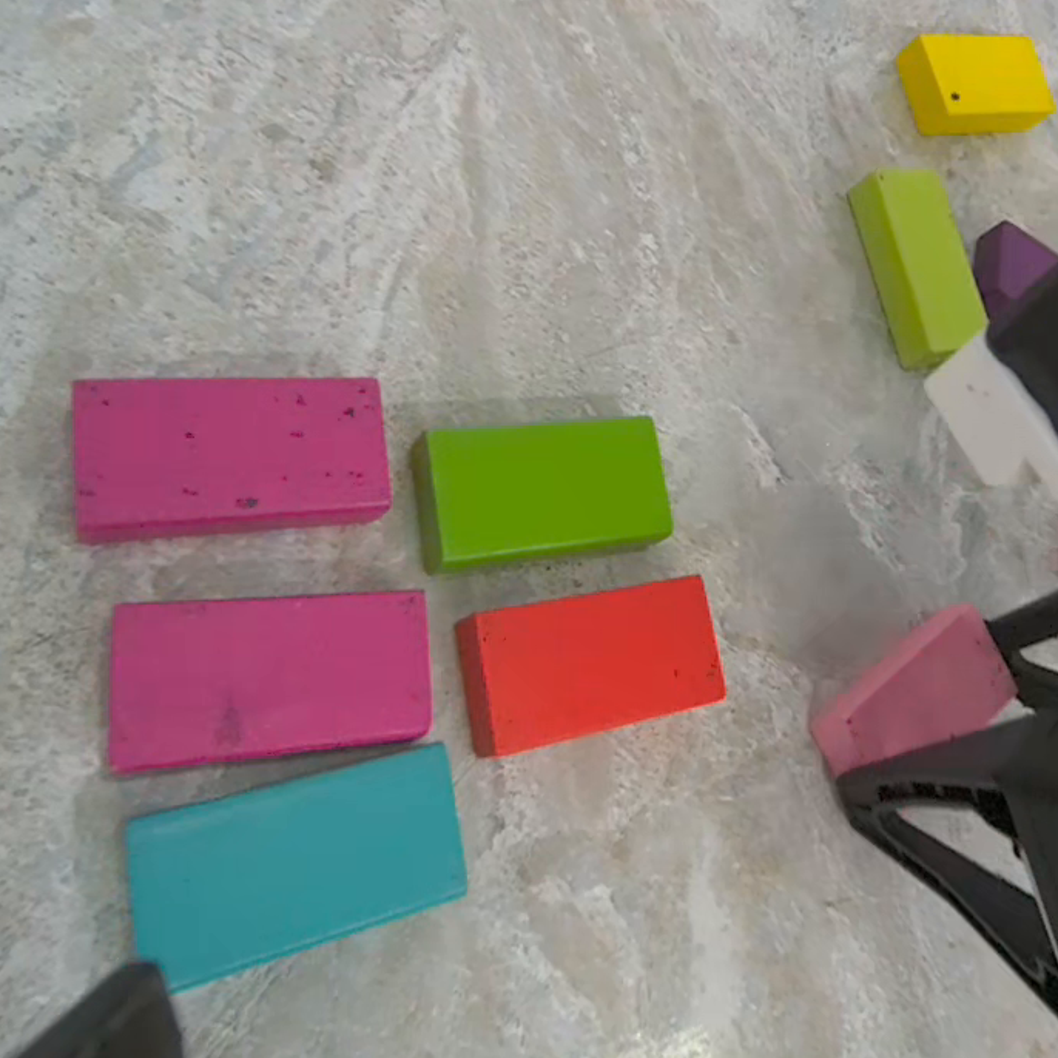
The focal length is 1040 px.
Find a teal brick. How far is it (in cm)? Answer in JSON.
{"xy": [290, 864], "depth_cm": 19.8}
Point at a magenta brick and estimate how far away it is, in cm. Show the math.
Position in the image: (227, 457)
Edges: (229, 378), (234, 532)
Apparent span = sqrt((234 - 229)**2 + (532 - 378)**2) = 154 px
Real span ~ 3.0 cm
Depth = focal length * real span / apparent span = 1040 * 3.0 / 154 = 20.3 cm
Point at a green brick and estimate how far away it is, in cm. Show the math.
Position in the image: (540, 488)
Edges: (416, 505), (665, 472)
Apparent span = sqrt((665 - 416)**2 + (505 - 472)**2) = 251 px
Real span ~ 6.2 cm
Depth = focal length * real span / apparent span = 1040 * 6.2 / 251 = 25.7 cm
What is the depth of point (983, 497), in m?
0.336
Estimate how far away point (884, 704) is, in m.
0.277
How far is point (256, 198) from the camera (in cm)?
24.6
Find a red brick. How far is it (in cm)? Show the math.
Position in the image: (588, 660)
Edges: (465, 691), (718, 640)
Apparent span = sqrt((718 - 465)**2 + (691 - 640)**2) = 258 px
Real span ~ 6.2 cm
Depth = focal length * real span / apparent span = 1040 * 6.2 / 258 = 25.0 cm
